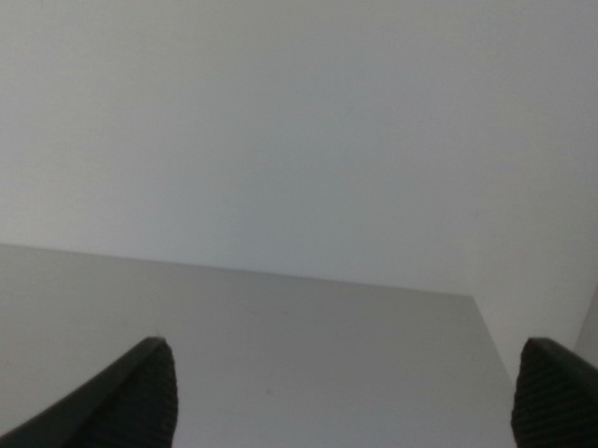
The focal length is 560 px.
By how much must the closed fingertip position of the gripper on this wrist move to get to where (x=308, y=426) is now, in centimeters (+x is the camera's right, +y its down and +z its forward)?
(-0.3, 13.1, 33.4)

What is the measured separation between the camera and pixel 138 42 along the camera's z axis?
0.584 metres

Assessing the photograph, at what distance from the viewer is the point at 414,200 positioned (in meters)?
0.634

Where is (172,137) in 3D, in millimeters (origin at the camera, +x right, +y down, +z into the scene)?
(-138, -95, 623)

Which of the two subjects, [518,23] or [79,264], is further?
[79,264]

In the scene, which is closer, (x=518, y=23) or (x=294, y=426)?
(x=294, y=426)

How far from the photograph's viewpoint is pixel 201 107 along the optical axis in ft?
1.994

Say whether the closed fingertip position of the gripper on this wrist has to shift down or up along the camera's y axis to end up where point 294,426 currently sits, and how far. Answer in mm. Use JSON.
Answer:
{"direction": "down", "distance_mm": 130}

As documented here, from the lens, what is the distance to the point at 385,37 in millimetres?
568

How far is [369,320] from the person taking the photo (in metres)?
0.608

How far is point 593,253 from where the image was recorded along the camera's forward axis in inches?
25.69

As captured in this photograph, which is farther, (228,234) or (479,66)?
(228,234)

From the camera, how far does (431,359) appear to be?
555 mm

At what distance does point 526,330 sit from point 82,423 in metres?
0.694

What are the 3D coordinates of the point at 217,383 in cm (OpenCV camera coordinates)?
(-7.0, 13.7, 48.6)

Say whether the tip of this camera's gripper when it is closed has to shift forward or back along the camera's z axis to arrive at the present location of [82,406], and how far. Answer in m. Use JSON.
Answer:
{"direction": "back", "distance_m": 0.031}

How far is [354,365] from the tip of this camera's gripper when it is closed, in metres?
0.427

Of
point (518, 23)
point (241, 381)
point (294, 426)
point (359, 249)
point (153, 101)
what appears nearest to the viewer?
point (294, 426)

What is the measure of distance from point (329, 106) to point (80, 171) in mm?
289

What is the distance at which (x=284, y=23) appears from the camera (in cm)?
56.7

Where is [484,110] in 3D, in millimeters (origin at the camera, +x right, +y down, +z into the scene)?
(197, -122, 595)

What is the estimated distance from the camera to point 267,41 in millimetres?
575

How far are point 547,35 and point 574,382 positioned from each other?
0.552 metres

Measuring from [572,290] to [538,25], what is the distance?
0.315 m

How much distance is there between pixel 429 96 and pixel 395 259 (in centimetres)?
19.2

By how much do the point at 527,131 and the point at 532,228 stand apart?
0.115 m

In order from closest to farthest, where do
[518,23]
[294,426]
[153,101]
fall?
[294,426] → [518,23] → [153,101]
